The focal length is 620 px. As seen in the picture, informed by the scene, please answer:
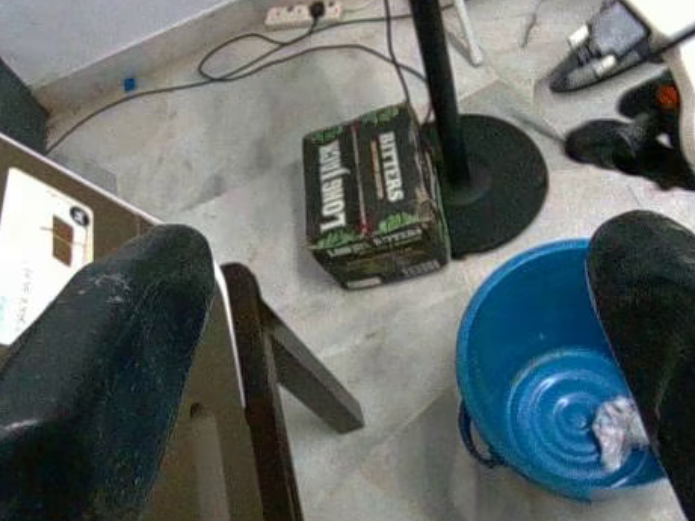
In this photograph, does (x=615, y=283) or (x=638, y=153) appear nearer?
(x=615, y=283)

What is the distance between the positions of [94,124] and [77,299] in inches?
56.28

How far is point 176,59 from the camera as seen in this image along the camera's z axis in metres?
1.395

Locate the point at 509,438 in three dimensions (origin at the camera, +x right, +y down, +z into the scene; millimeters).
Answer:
(199, 218, 758)

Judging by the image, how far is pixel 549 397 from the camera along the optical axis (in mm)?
844

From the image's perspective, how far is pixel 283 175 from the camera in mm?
1136

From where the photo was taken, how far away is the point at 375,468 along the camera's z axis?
0.868 metres

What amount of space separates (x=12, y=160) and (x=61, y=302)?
0.283 m

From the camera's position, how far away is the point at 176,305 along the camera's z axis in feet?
0.283

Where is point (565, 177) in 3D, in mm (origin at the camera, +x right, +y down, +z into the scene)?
(362, -139, 1000)

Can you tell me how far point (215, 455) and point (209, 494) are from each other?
0.068ft

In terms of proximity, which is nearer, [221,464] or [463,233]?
[221,464]

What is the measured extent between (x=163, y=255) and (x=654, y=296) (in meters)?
0.067

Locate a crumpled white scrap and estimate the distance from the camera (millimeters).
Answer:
[617, 423], 776 millimeters

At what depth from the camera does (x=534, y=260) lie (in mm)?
699

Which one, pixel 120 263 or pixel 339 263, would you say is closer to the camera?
pixel 120 263

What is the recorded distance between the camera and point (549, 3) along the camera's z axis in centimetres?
120.0

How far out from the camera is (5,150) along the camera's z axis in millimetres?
307
